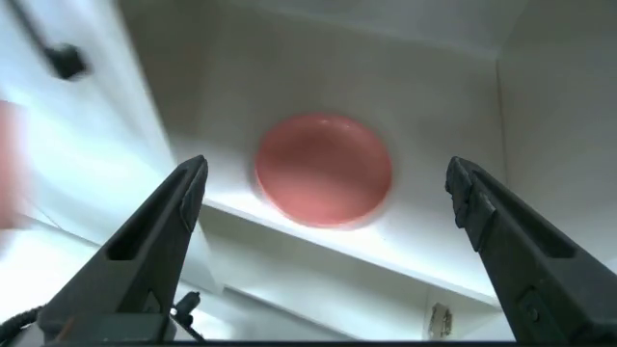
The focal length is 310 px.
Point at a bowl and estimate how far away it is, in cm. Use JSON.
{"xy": [323, 169], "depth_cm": 36.6}
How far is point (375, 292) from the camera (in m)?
0.566
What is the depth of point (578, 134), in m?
0.273
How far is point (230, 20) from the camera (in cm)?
57.0
